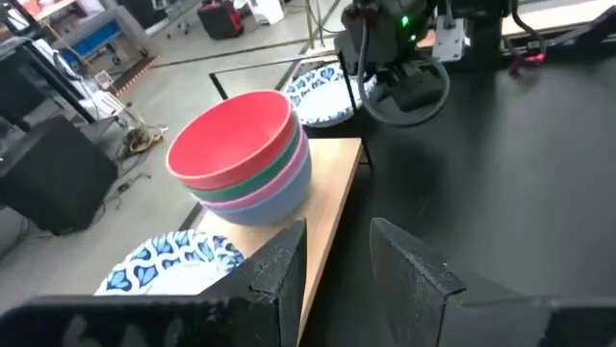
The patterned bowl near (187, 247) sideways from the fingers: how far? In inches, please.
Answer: left 5.8 inches
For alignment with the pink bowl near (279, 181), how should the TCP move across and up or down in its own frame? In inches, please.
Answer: left 1.7 inches; down 2.3 inches
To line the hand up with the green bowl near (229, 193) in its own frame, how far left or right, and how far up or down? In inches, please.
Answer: left 3.5 inches; down 2.5 inches
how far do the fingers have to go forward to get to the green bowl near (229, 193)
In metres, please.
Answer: approximately 0.183 metres
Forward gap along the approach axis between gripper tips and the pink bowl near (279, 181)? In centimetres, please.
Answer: approximately 20.0 centimetres
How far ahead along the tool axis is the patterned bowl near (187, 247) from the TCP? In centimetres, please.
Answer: approximately 19.8 centimetres
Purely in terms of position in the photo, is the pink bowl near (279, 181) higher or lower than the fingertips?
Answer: higher
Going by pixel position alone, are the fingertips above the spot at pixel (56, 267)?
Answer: yes
